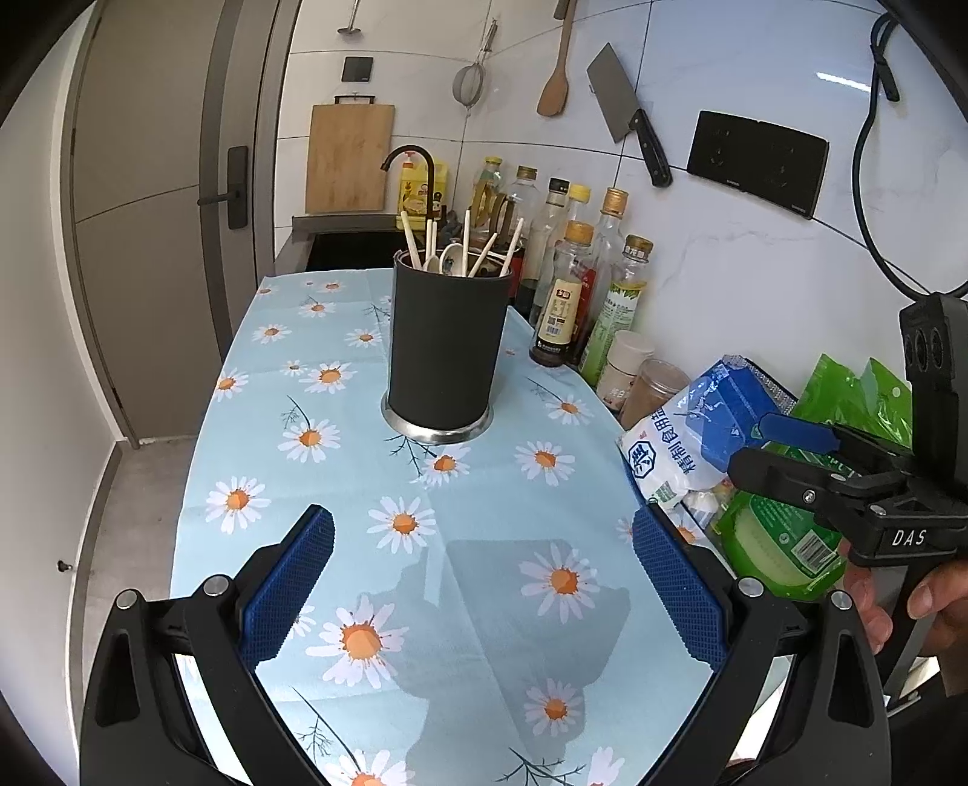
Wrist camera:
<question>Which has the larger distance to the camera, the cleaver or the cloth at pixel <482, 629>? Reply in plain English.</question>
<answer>the cleaver</answer>
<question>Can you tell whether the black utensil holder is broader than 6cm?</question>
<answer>Yes.</answer>
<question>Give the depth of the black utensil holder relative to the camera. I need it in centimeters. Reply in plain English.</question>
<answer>Roughly 29.6cm.</answer>
